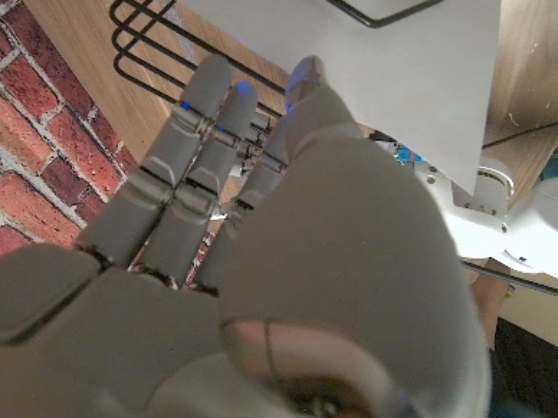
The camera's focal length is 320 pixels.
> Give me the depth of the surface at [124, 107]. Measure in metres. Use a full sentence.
From where the picture was taken, the surface at [124, 107] is about 0.581 meters away.
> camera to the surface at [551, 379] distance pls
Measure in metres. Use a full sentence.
In camera coordinates, the surface at [551, 379] has a depth of 1.536 meters.
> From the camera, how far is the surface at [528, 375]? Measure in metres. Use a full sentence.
The depth of the surface at [528, 375] is 1.561 meters.
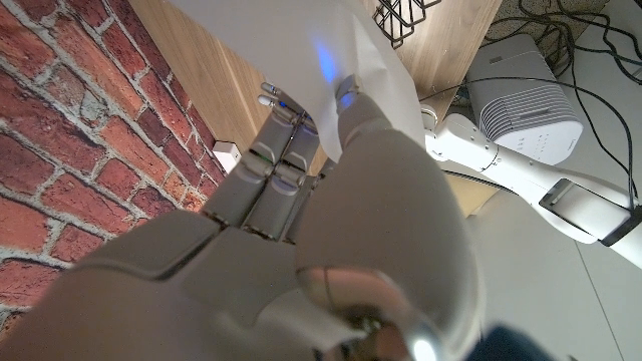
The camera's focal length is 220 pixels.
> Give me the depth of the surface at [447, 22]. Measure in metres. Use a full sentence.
From where the picture was taken, the surface at [447, 22] is about 0.412 meters away.
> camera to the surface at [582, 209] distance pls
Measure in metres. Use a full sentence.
In camera coordinates, the surface at [582, 209] has a depth of 0.399 meters.
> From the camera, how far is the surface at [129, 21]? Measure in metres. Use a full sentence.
The depth of the surface at [129, 21] is 0.472 meters.
